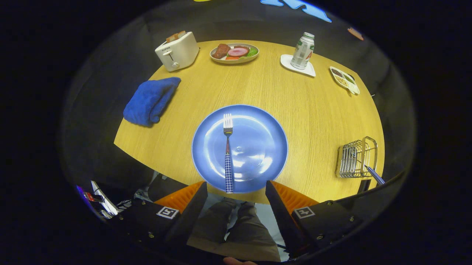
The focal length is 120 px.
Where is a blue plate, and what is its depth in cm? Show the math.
Position in the image: (258, 138)
Opposite edges: (191, 148), (287, 148)
Apparent size = 287 - 191 = 96 px
Real size ≈ 21.0 cm
Distance from the camera = focal length · real size / apparent size = 120 · 21.0 / 96 = 26.2 cm
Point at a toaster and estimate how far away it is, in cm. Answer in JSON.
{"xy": [177, 58], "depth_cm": 32.1}
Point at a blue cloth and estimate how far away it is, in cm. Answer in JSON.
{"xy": [146, 104], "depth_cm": 26.3}
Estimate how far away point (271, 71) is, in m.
0.357
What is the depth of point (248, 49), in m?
0.386
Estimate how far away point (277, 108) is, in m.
0.307
